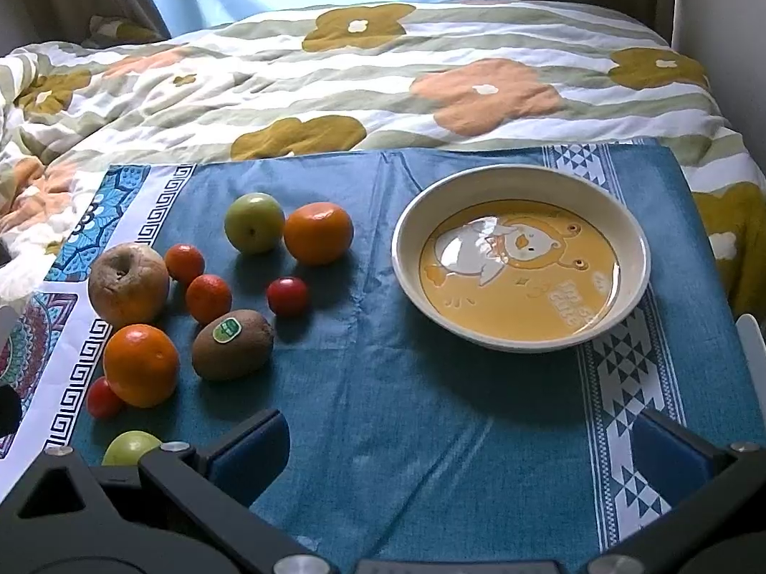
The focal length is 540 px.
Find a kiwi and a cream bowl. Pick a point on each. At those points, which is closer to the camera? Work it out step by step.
Kiwi: at (232, 347), depth ≈ 34.8 cm
Cream bowl: at (499, 182), depth ≈ 47.3 cm
Depths: 34.8 < 47.3
Answer: kiwi
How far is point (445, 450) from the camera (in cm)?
33.1
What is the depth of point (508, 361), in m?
0.375
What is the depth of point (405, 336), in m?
0.389
